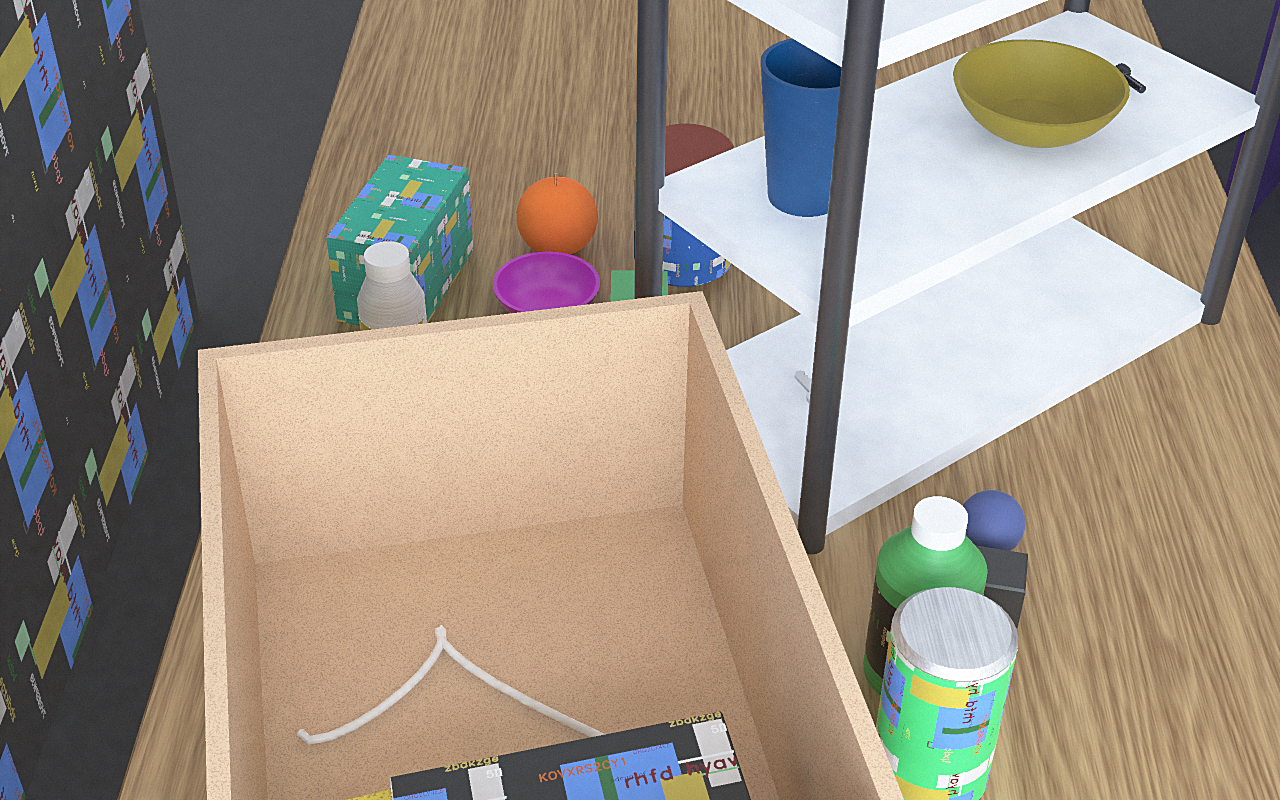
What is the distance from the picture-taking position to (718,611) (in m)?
1.067

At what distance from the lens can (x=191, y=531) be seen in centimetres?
197.7

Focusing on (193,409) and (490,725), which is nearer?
(490,725)

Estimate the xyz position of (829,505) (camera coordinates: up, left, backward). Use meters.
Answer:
(-0.069, -0.124, -1.126)

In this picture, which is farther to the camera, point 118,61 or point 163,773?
point 118,61

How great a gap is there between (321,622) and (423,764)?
5.13 inches

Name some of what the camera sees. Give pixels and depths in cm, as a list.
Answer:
- bowl [545,282]: 132.9 cm
- cup [799,126]: 102.9 cm

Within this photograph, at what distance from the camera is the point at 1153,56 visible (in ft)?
4.067

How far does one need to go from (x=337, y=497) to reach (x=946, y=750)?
1.336 feet

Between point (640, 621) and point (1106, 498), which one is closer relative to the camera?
point (640, 621)

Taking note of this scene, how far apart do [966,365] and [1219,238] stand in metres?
0.213

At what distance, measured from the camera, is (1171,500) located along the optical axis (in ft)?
3.792

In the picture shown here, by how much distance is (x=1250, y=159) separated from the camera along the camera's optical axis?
1212 millimetres

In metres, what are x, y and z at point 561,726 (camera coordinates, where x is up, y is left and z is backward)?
(-0.189, 0.046, -0.999)

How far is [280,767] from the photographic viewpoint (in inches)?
38.37

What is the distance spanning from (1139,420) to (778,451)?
266 millimetres

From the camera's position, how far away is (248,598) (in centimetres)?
100.4

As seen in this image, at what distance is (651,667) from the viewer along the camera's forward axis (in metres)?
1.034
